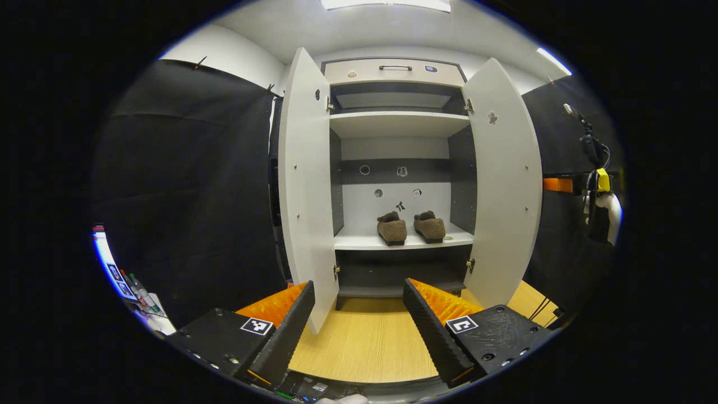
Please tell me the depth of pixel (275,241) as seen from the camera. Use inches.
Maybe 47 in.

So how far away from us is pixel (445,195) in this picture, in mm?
It's 709 mm away.

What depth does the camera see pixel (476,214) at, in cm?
The camera is 48 cm from pixel (476,214).

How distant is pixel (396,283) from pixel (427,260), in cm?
They're about 22 cm apart.

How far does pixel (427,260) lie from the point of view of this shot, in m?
Pixel (427,260) sits about 0.72 m away.

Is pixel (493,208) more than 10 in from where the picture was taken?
Yes

